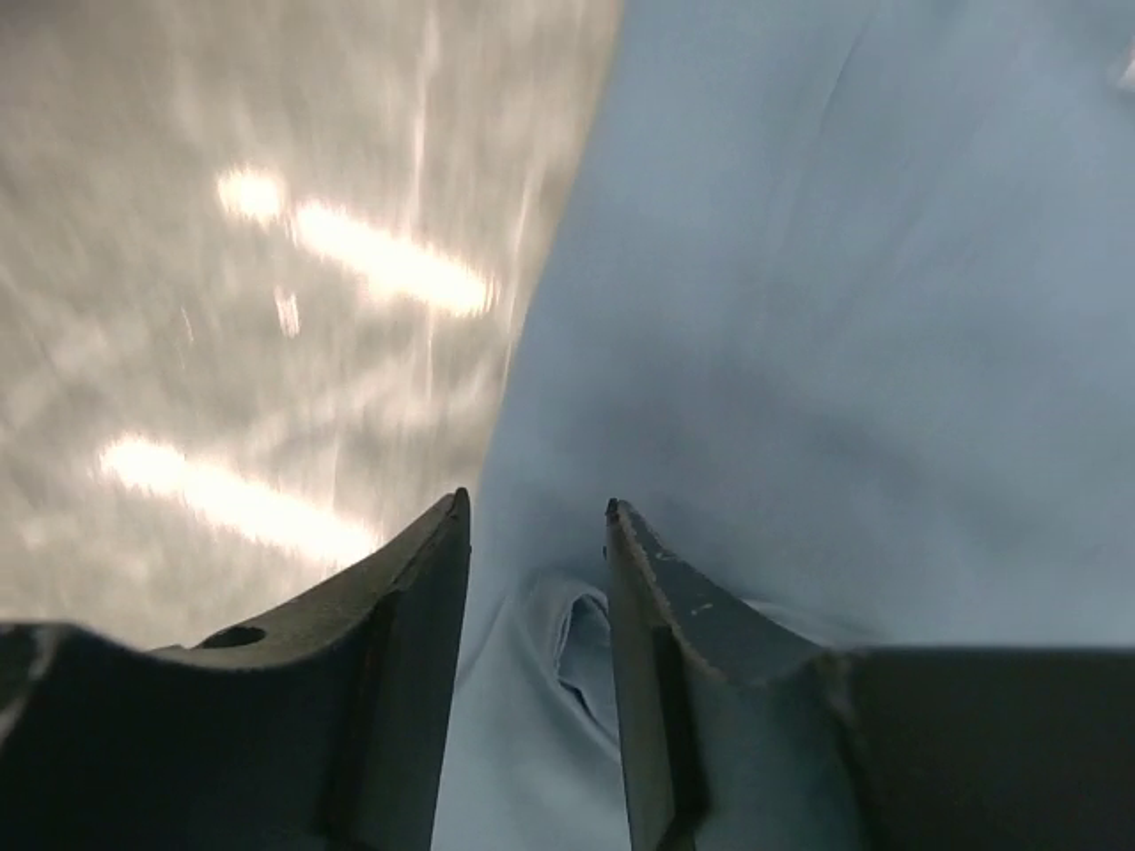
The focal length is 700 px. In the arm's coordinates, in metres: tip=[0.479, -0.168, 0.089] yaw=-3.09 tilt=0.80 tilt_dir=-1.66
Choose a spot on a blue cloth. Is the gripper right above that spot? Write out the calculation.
Blue cloth: pixel (829, 332)
Spot straight below the gripper: (517, 466)
Error right in the picture ≈ 0.099 m
Error up in the picture ≈ 0.043 m
Picture right, in the arm's axes = (cos(yaw), sin(yaw)) = (cos(-3.09), sin(-3.09)) = (-0.999, -0.052)
Picture up, in the arm's axes = (-sin(yaw), cos(yaw)) = (0.052, -0.999)
Move = error right × picture right + error up × picture up = 0.099 × (-0.999, -0.052) + 0.043 × (0.052, -0.999) = (-0.097, -0.048) m
New position = tip + move = (0.479, -0.168) + (-0.097, -0.048) = (0.382, -0.216) m
Distance to move = √((-0.097)² + (-0.048)²) = 0.108 m
Lined up (within 0.02 m)? 0.108 ≥ 0.02, so no
